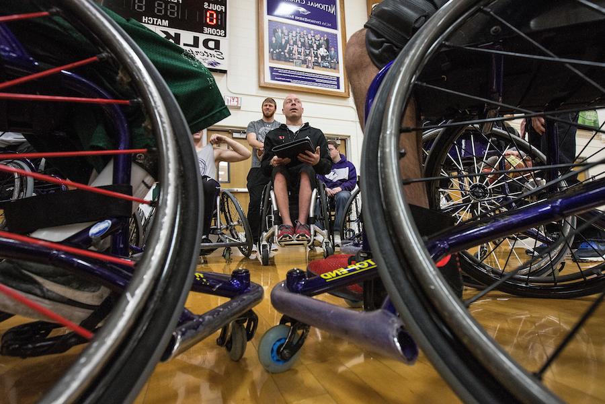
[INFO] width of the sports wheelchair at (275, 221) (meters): 0.61
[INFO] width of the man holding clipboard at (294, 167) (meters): 0.64
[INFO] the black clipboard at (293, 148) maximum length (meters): 0.32
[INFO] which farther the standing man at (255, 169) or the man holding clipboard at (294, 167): standing man
